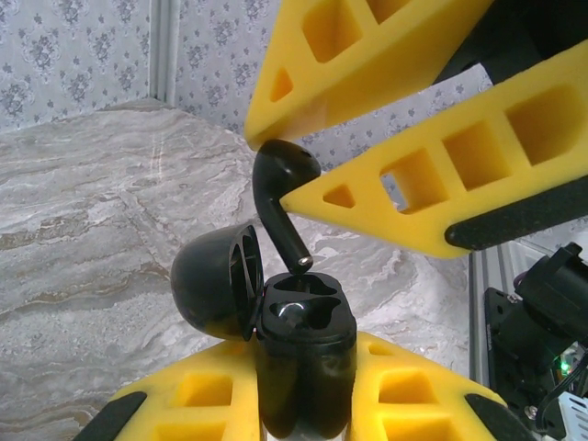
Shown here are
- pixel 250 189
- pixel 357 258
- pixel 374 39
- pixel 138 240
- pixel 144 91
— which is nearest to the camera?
pixel 374 39

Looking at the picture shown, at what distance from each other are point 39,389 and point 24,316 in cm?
7.5

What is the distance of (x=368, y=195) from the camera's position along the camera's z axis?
70mm

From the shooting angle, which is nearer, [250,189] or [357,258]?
[357,258]

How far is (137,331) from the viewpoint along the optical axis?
0.332 m

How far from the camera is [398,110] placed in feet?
2.174

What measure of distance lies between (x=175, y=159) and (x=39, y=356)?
0.370 meters

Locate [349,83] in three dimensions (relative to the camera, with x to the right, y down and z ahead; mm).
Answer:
(11, -28, 74)

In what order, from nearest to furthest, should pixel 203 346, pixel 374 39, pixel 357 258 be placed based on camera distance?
pixel 374 39 → pixel 203 346 → pixel 357 258

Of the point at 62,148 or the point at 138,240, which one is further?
the point at 62,148

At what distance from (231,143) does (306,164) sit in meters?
0.636

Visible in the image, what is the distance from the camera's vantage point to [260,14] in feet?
2.218

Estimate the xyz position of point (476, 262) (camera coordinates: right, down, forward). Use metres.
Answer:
(0.286, 0.066, 0.577)

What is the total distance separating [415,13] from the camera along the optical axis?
0.063 m

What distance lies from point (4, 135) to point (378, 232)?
649 millimetres

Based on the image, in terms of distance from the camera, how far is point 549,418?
14.06 inches

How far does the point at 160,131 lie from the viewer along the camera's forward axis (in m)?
0.659

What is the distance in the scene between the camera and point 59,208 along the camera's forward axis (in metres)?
0.433

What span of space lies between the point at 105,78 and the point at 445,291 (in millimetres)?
707

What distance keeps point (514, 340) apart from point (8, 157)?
684 millimetres

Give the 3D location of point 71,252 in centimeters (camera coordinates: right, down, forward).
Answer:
(-24.4, 3.3, 38.4)

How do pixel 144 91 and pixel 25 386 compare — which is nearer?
pixel 25 386

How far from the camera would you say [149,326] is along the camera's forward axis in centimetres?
33.8
